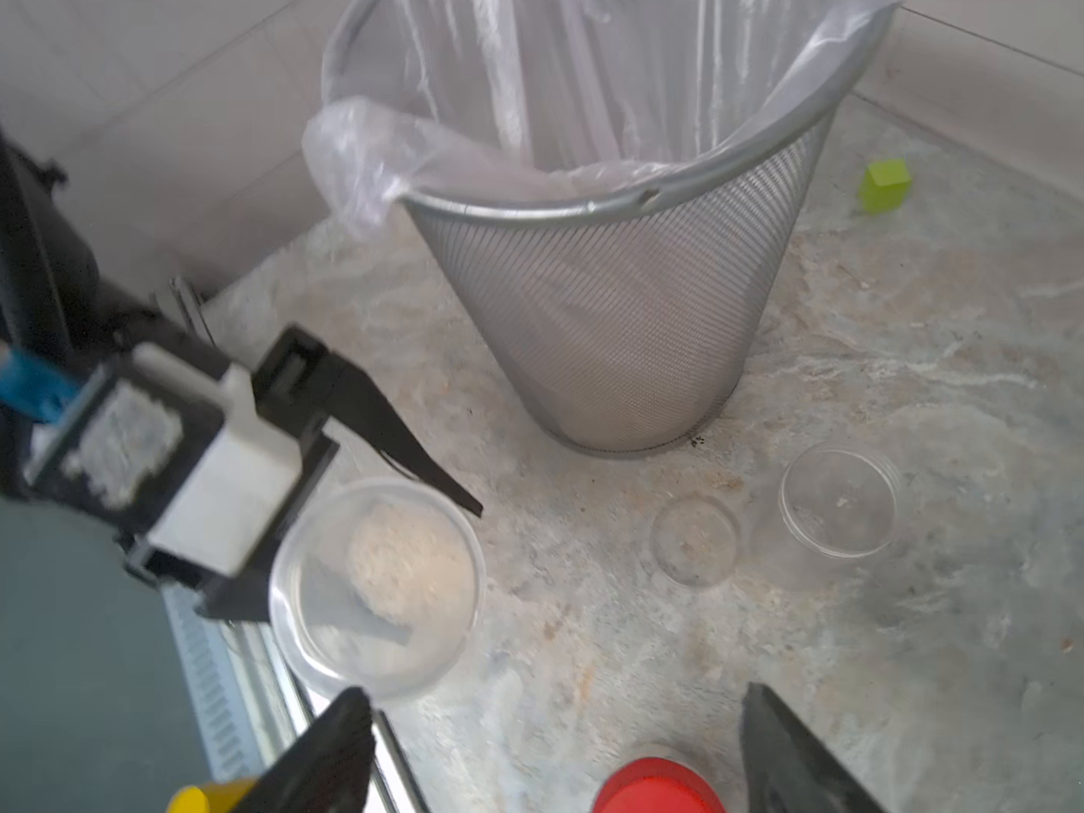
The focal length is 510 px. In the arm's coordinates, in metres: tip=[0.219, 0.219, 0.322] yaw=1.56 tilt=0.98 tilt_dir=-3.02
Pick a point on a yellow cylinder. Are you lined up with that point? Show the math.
Yellow cylinder: at (200, 805)
Spot straight below the gripper: (636, 719)
Offset right in the image ≈ -0.286 m
Offset up in the image ≈ -0.050 m
Image right, in the arm's axes = (cos(yaw), sin(yaw)) = (cos(1.56), sin(1.56)) = (0.011, 1.000)
Image up, in the arm's axes = (-sin(yaw), cos(yaw)) = (-1.000, 0.011)
Move = offset right × image right + offset up × image up = -0.286 × (0.011, 1.000) + (-0.050) × (-1.000, 0.011) = (0.047, -0.287) m
New position = tip + move = (0.219, 0.219) + (0.047, -0.287) = (0.266, -0.068) m
Length of the move = √(0.047² + (-0.287)²) = 0.291 m
Lined up (within 0.02 m)? 0.291 ≥ 0.02, so no
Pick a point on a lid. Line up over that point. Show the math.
Lid: at (659, 805)
Spot straight below the gripper: (636, 719)
Offset right in the image ≈ 0.014 m
Offset up in the image ≈ -0.033 m
Image right, in the arm's axes = (cos(yaw), sin(yaw)) = (cos(1.56), sin(1.56)) = (0.011, 1.000)
Image up, in the arm's axes = (-sin(yaw), cos(yaw)) = (-1.000, 0.011)
Move = offset right × image right + offset up × image up = 0.014 × (0.011, 1.000) + (-0.033) × (-1.000, 0.011) = (0.033, 0.014) m
New position = tip + move = (0.219, 0.219) + (0.033, 0.014) = (0.252, 0.233) m
Length of the move = √(0.033² + 0.014²) = 0.036 m
Lined up to begin with (within 0.02 m)? 0.036 ≥ 0.02, so no
